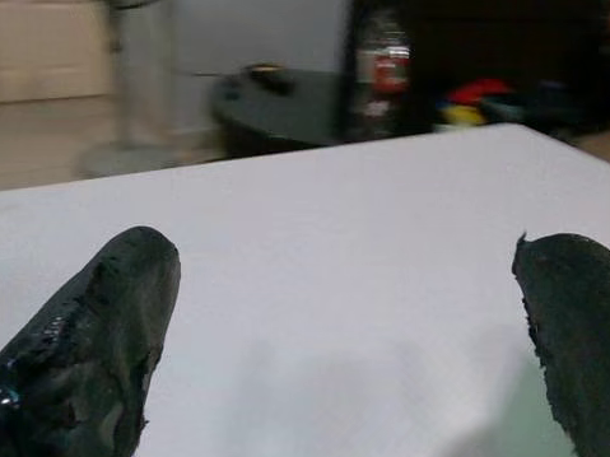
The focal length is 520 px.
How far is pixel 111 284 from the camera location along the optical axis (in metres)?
0.074

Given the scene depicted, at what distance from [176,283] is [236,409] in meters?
0.193

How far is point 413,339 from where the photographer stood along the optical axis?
1.084ft

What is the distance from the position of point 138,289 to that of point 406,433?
0.749ft

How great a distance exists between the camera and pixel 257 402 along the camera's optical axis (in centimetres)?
27.7

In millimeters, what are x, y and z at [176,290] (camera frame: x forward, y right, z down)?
(99, -24, 12)

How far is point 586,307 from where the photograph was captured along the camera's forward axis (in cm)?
7.6

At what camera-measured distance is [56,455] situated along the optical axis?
0.061 metres

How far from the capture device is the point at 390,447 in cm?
26.2

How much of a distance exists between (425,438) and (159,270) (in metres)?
0.224

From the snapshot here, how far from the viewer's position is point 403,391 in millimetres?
293

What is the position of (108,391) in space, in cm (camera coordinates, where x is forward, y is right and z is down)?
(6.9, -2.6, 2.1)

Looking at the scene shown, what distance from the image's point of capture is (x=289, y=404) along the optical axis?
0.278 metres

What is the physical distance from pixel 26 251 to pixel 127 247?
0.334m

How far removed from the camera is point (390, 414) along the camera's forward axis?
27.9 centimetres

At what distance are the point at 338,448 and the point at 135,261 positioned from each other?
20.9cm

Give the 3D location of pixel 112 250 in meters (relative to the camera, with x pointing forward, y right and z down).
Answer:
(0.082, -0.030, 0.003)

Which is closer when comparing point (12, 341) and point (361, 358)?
point (12, 341)
